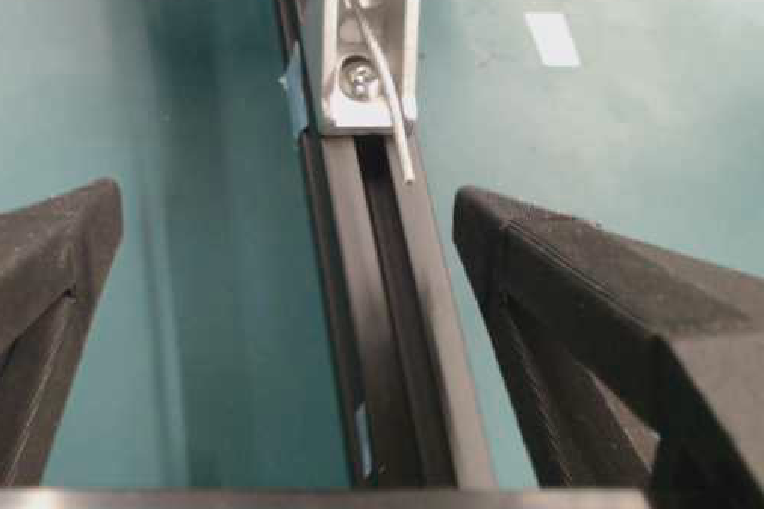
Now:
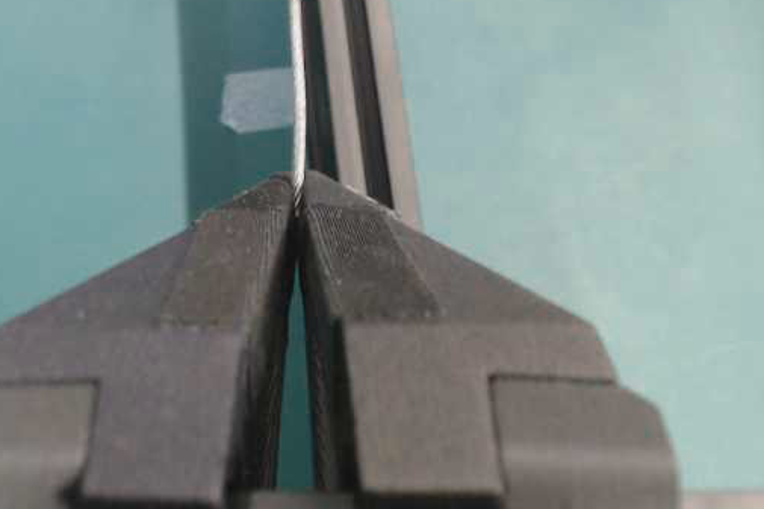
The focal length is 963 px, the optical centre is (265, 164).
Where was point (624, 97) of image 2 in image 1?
out of view
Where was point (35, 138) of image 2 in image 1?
out of view
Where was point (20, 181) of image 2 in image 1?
out of view
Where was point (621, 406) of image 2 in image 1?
on the gripper
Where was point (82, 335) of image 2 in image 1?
on the gripper
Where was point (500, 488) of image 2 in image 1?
on the gripper
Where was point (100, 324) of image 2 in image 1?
on the gripper
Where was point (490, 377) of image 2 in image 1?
on the gripper
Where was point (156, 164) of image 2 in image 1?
out of view
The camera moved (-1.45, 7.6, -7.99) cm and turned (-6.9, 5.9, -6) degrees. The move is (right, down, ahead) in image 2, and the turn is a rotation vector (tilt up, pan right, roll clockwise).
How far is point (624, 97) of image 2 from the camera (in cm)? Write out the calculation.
Match in image 1: out of view, so can't triangulate
Depth by eye: about 30.0 cm
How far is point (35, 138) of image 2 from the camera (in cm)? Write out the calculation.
Match in image 1: out of view, so can't triangulate
Depth by eye: about 24.3 cm
